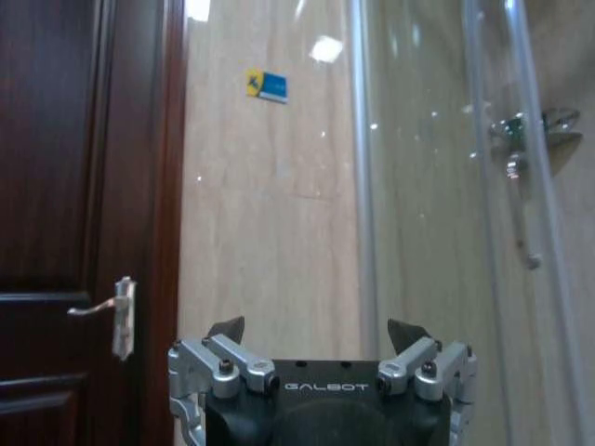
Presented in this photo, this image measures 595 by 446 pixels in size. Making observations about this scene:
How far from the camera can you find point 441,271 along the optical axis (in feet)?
2.224

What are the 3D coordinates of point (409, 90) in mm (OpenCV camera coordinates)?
(313, -298, 891)

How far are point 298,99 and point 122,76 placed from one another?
1.577ft

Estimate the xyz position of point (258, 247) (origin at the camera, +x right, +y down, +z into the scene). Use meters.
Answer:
(-0.113, 0.043, 0.783)

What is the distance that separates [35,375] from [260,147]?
0.639 meters

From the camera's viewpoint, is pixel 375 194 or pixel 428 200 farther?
pixel 375 194

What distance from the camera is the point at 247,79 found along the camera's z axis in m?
0.840

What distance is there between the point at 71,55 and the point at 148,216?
1.257 feet

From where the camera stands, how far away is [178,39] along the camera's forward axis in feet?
2.500

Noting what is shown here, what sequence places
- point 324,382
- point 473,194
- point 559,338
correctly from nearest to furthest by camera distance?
point 324,382 → point 559,338 → point 473,194

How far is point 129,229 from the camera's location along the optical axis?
0.760m

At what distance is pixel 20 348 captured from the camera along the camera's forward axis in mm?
649

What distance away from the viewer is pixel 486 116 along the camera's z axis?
1.960 ft

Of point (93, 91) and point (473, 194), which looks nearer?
point (473, 194)

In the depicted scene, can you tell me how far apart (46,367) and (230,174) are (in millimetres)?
517

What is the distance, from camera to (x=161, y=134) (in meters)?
0.719

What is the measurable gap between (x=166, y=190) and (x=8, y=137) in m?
0.377

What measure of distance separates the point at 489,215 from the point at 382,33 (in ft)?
2.089

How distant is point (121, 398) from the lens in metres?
0.704

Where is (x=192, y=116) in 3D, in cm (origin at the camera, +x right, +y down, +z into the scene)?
(-27.8, -20.6, 76.5)

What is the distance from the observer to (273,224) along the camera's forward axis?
0.808 metres

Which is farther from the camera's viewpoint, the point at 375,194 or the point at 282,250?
the point at 375,194

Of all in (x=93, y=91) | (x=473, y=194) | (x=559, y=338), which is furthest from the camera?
(x=93, y=91)
